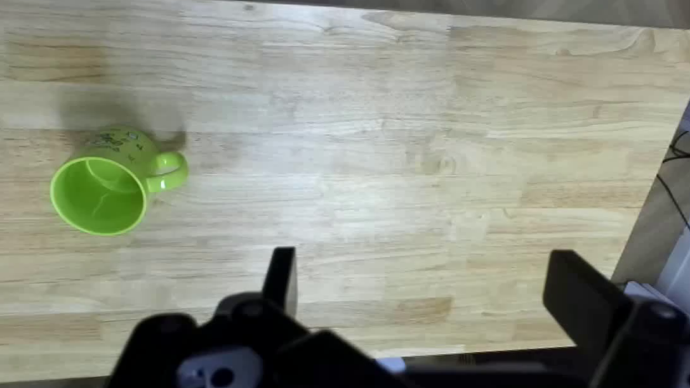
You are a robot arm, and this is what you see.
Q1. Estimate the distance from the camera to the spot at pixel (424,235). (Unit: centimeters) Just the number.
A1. 64.5

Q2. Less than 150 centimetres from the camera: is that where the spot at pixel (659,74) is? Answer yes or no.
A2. yes

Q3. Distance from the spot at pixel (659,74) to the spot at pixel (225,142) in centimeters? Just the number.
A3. 53.7

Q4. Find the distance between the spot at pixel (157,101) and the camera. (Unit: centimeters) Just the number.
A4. 50.5

